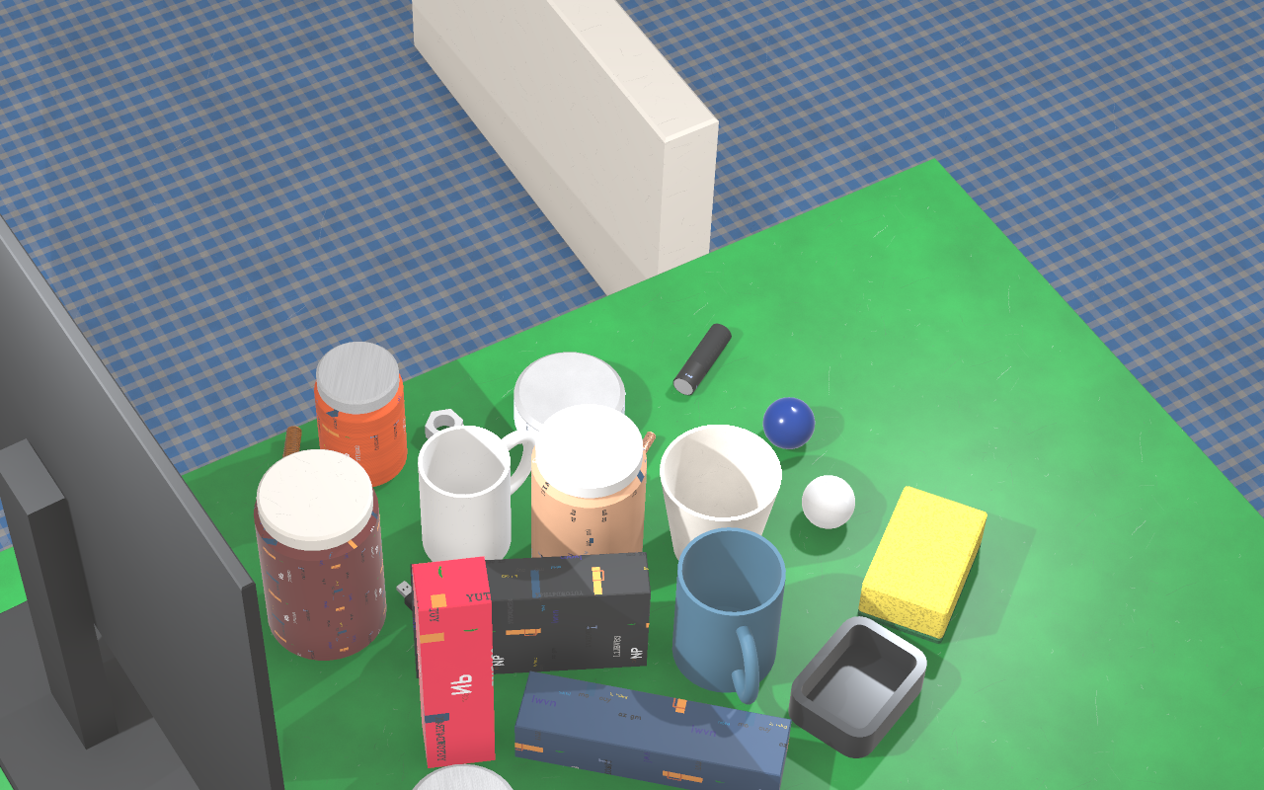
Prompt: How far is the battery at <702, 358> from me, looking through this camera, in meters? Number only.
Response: 2.04

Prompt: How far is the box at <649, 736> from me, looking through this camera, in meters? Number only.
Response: 1.79

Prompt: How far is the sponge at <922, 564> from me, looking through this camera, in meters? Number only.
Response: 1.89

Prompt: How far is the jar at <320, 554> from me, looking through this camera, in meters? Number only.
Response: 1.77

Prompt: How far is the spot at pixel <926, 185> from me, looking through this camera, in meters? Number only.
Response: 2.19

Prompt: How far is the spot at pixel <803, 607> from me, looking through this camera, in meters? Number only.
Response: 1.91

